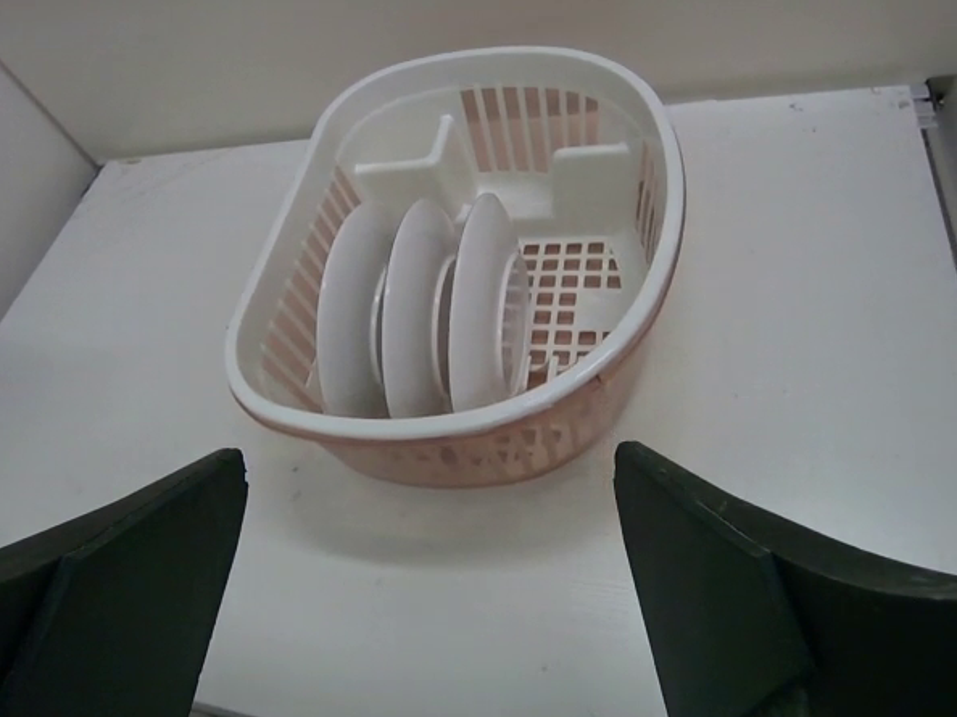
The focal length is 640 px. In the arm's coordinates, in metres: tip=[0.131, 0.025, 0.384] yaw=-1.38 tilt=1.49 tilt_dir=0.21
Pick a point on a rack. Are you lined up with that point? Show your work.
Rack: pixel (418, 427)
Where the gripper would land if lowered vertically: (584, 694)
Offset right in the picture ≈ -0.070 m
Offset up in the picture ≈ 0.132 m
Picture right, in the arm's axes = (cos(yaw), sin(yaw)) = (cos(-1.38), sin(-1.38)) = (0.190, -0.982)
Picture up, in the arm's axes = (-sin(yaw), cos(yaw)) = (0.982, 0.190)
Move = offset right * picture right + offset up * picture up = -0.070 * (0.190, -0.982) + 0.132 * (0.982, 0.190) = (0.116, 0.094) m
New position = tip + move = (0.131, 0.025) + (0.116, 0.094) = (0.247, 0.119) m
Distance to move = sqrt(0.116^2 + 0.094^2) = 0.149 m
Lined up (within 0.02 m)? 0.149 >= 0.02, so no
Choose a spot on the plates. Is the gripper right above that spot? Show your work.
Plates: pixel (418, 306)
Where the gripper would land if lowered vertically: (584, 694)
Offset right in the picture ≈ -0.071 m
Offset up in the picture ≈ 0.225 m
Picture right, in the arm's axes = (cos(yaw), sin(yaw)) = (cos(-1.38), sin(-1.38)) = (0.190, -0.982)
Picture up, in the arm's axes = (-sin(yaw), cos(yaw)) = (0.982, 0.190)
Move = offset right * picture right + offset up * picture up = -0.071 * (0.190, -0.982) + 0.225 * (0.982, 0.190) = (0.207, 0.112) m
New position = tip + move = (0.131, 0.025) + (0.207, 0.112) = (0.338, 0.137) m
Distance to move = sqrt(0.207^2 + 0.112^2) = 0.235 m
Lined up (within 0.02 m)? 0.235 >= 0.02, so no
